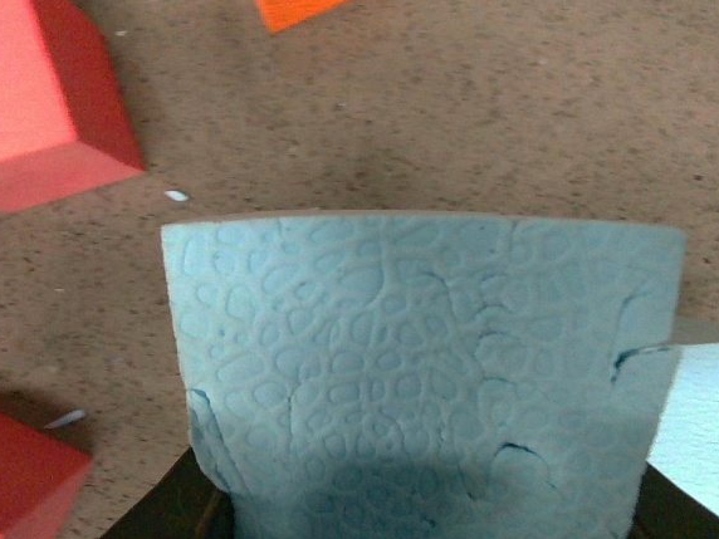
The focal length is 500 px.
**Question:** What distance is the surface at (324, 143) from the camera at? Answer in inches. No need to be exact. Leave out the unit.
**Answer:** 8

**Question:** What distance is the surface at (649, 87) from the camera at? Answer in inches. No need to be exact. Leave out the unit.
**Answer:** 9

**Question:** What distance is the surface at (199, 52) from the camera at? Answer in inches. No need to be exact. Leave out the unit.
**Answer:** 8

**Question:** What distance is the surface at (132, 67) from the camera at? Answer in inches. No need to be exact. Leave out the unit.
**Answer:** 8

**Question:** What distance is the surface at (87, 300) from the camera at? Answer in inches. No need to be exact. Leave out the unit.
**Answer:** 8

**Question:** What distance is the surface at (609, 153) from the camera at? Answer in inches. No need to be exact. Leave out the unit.
**Answer:** 9

